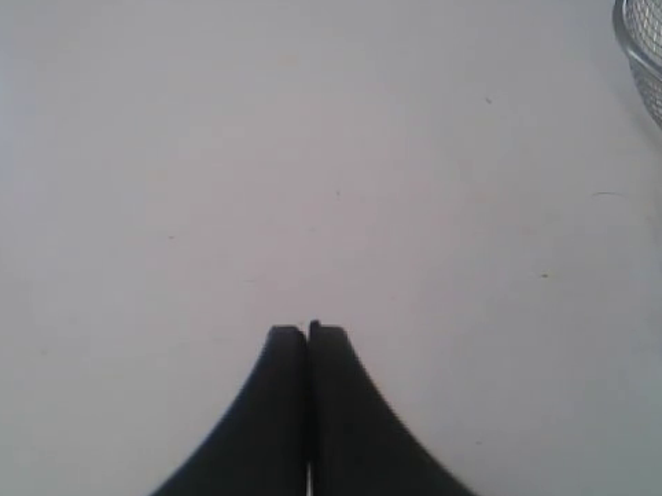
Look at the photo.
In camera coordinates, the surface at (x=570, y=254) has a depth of 12.4 in.
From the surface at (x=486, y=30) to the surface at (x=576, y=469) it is 12.4 in.
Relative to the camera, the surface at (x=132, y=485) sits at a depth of 9.4 in.
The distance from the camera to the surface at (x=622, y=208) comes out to 13.3 in.
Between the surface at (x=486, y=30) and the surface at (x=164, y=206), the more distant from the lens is the surface at (x=486, y=30).
